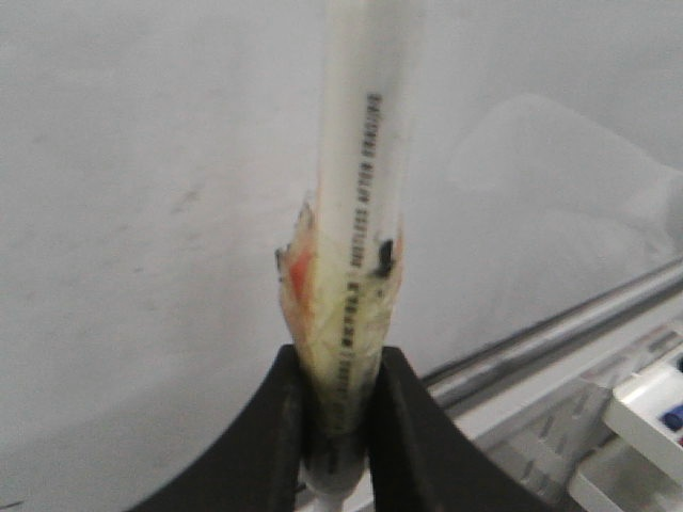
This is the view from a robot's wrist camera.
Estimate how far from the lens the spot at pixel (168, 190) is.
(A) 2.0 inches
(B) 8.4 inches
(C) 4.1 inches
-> C
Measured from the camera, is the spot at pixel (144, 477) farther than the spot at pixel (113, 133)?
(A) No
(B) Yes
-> B
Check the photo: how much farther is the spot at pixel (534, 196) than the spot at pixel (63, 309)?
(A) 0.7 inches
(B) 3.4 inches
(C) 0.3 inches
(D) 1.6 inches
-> B
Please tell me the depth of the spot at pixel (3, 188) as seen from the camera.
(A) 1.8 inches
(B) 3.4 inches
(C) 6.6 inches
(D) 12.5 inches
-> B
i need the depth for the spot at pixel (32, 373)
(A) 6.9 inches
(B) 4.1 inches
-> B
